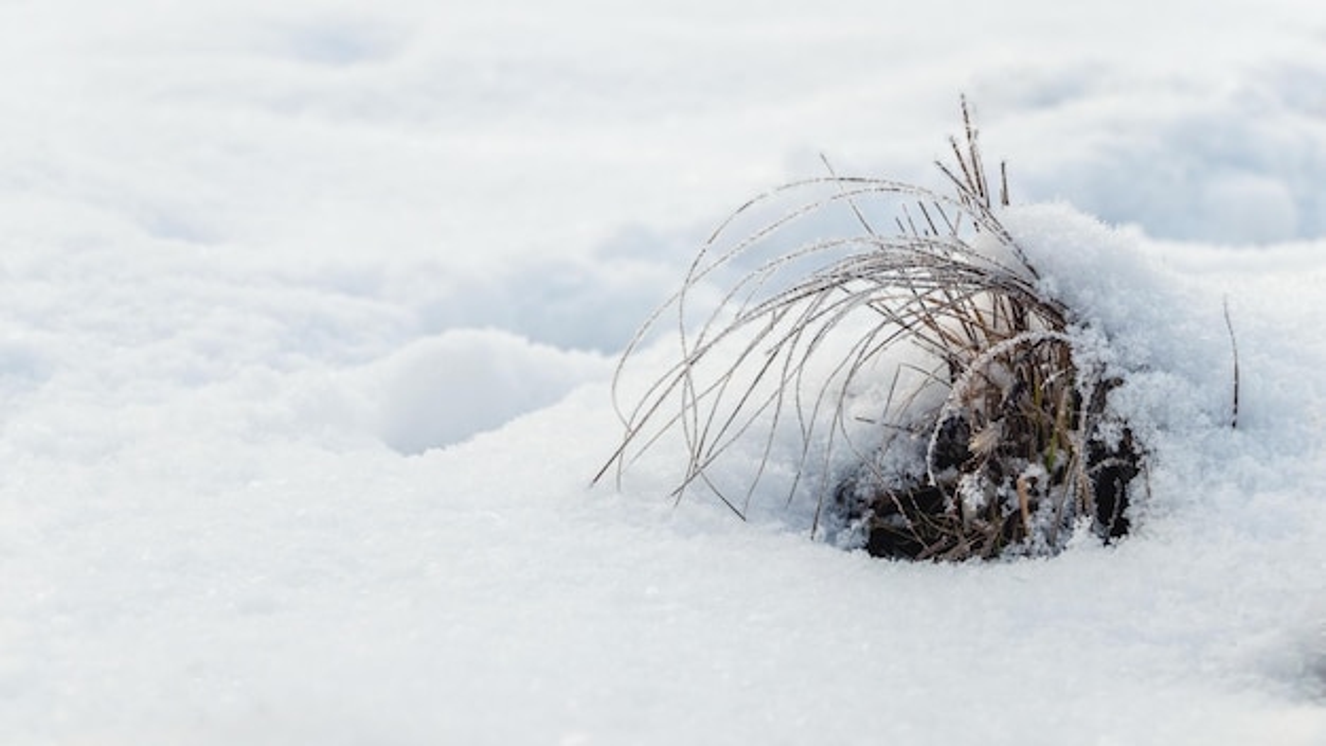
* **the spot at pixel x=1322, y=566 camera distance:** 117.3 cm
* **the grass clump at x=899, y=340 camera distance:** 141.7 cm
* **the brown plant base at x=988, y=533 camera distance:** 128.3 cm
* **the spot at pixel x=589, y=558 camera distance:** 123.7 cm
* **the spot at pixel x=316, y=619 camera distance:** 115.5 cm
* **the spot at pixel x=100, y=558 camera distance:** 123.4 cm
